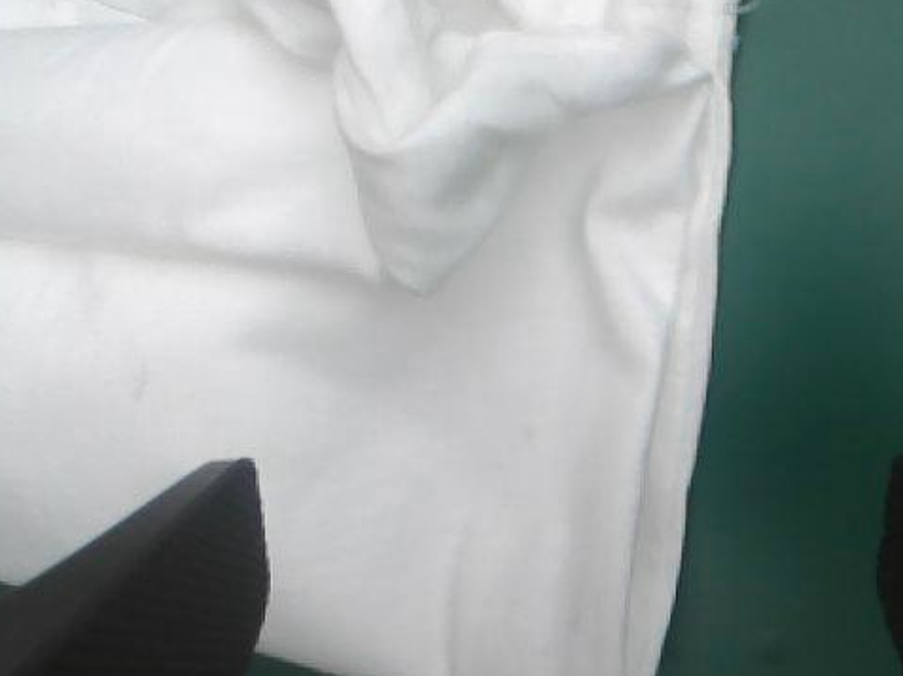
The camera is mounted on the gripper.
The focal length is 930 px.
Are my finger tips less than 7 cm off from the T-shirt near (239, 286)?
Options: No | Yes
No
